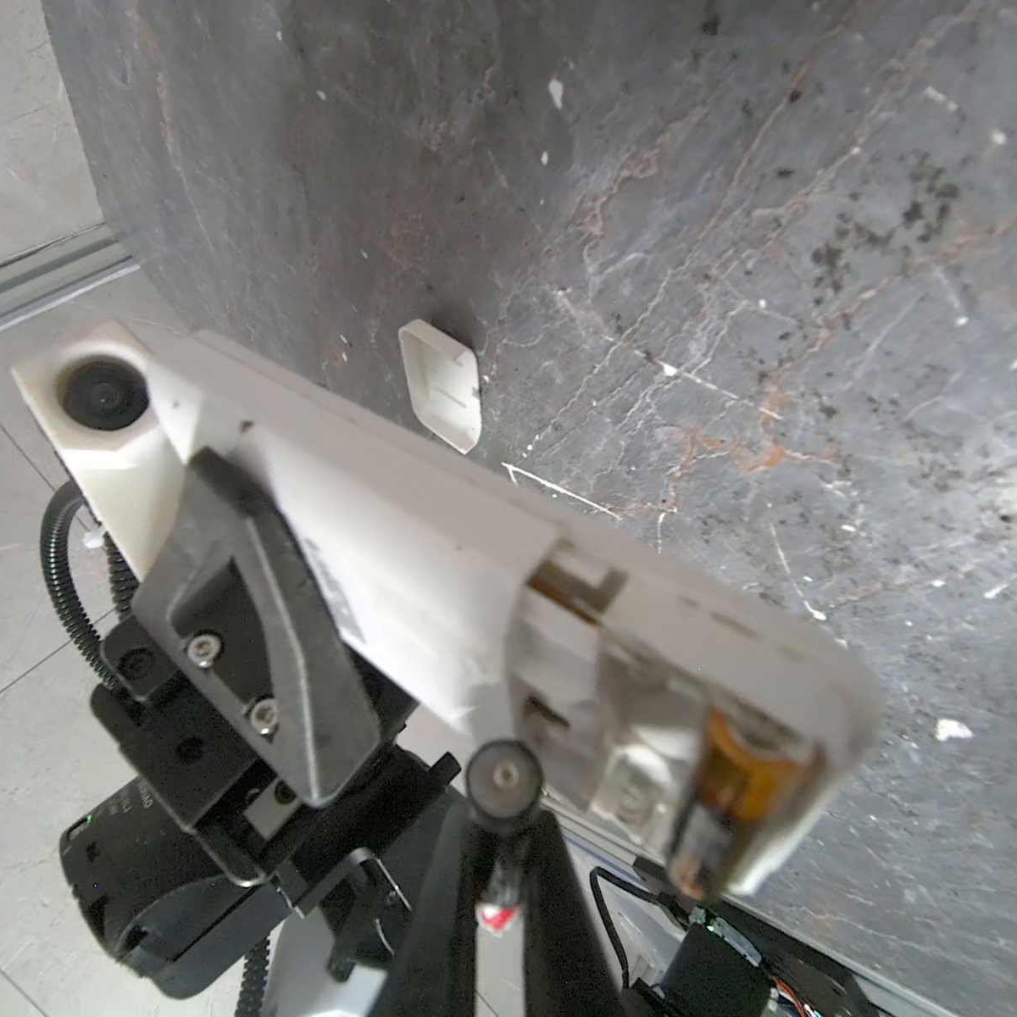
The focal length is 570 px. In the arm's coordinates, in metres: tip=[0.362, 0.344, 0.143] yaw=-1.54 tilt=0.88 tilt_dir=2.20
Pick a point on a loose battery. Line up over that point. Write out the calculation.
Loose battery: at (506, 782)
Going straight down, the gripper lands at: (839, 423)
Error right in the image ~ -0.001 m
Error up in the image ~ 0.021 m (measured parallel to the ground, though from here the point appears below the landing spot)
Image right, in the arm's axes = (cos(yaw), sin(yaw)) = (cos(-1.54), sin(-1.54)) = (0.031, -1.000)
Image up, in the arm's axes = (-sin(yaw), cos(yaw)) = (1.000, 0.031)
Move = error right * image right + error up * image up = -0.001 * (0.031, -1.000) + 0.021 * (1.000, 0.031) = (0.021, 0.002) m
Target = tip + move = (0.362, 0.344) + (0.021, 0.002) = (0.383, 0.346) m
Distance to move = sqrt(0.021**2 + 0.002**2) = 0.021 m
Lined up before the move (within 0.02 m)? 0.021 >= 0.02, so no
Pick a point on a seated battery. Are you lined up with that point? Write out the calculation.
Seated battery: at (739, 792)
Going straight down, the gripper lands at: (839, 423)
Error right in the image ~ 0.020 m (measured parallel to the ground, though from here the point appears left of the landing spot)
Error up in the image ~ 0.042 m (measured parallel to the ground, though from here the point appears below the landing spot)
Image right, in the arm's axes = (cos(yaw), sin(yaw)) = (cos(-1.54), sin(-1.54)) = (0.031, -1.000)
Image up, in the arm's axes = (-sin(yaw), cos(yaw)) = (1.000, 0.031)
Move = error right * image right + error up * image up = 0.020 * (0.031, -1.000) + 0.042 * (1.000, 0.031) = (0.043, -0.019) m
Target = tip + move = (0.362, 0.344) + (0.043, -0.019) = (0.405, 0.325) m
Distance to move = sqrt(0.043**2 + (-0.019)**2) = 0.047 m
Lined up (within 0.02 m)? 0.047 >= 0.02, so no
